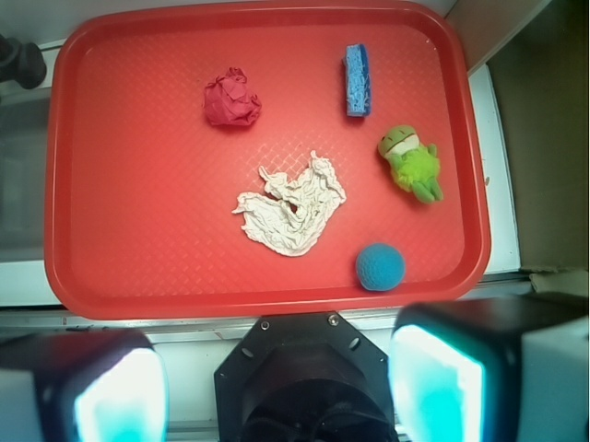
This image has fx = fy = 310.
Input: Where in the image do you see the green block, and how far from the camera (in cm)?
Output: not in this picture
Input: Tell me if pixel x=209, y=129 is nearer to the camera than 60 cm.
Output: yes
